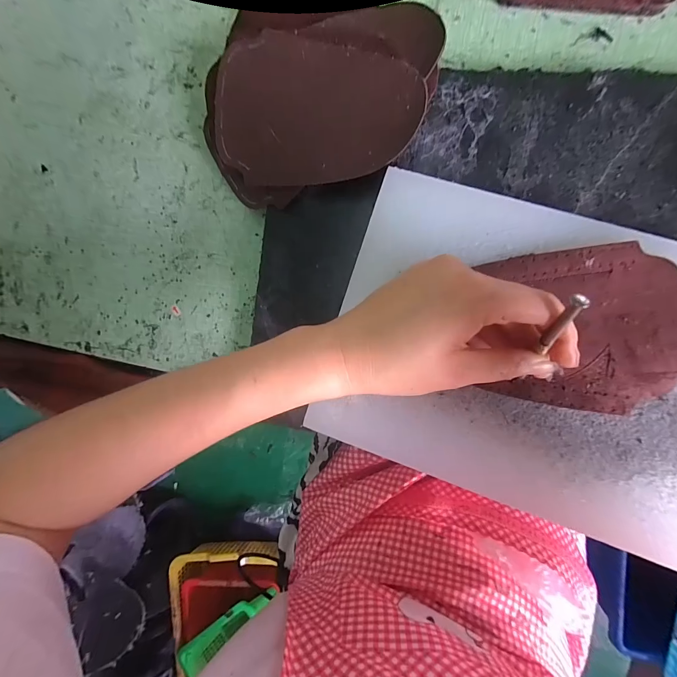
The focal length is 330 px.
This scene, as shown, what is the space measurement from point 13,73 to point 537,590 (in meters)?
0.684

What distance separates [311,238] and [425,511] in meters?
0.275

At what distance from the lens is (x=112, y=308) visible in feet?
1.076

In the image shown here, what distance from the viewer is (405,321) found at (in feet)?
0.530

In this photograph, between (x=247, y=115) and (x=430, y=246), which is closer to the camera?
(x=430, y=246)

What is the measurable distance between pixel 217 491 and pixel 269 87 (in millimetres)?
1157

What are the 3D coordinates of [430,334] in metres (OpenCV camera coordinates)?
(0.045, -0.002, 0.159)

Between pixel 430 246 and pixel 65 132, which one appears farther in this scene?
pixel 65 132

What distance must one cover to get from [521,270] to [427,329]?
0.343 feet

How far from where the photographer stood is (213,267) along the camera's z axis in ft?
1.019

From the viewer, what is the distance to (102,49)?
0.316 m

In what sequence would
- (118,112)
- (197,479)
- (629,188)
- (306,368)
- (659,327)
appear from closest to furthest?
(306,368) → (659,327) → (629,188) → (118,112) → (197,479)

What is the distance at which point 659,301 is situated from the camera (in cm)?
20.5

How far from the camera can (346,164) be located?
0.240 meters

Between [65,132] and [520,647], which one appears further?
[65,132]

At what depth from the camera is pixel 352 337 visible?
173 mm

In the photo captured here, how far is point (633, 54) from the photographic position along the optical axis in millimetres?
248

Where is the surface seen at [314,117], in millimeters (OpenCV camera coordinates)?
(-18, -164, 243)

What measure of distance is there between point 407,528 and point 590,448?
17.6cm

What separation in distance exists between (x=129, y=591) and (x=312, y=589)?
1003 mm

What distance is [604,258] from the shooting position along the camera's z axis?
20.6 centimetres

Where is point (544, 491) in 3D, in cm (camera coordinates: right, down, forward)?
(13.9, 10.4, 22.3)

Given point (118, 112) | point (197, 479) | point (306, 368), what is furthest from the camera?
point (197, 479)
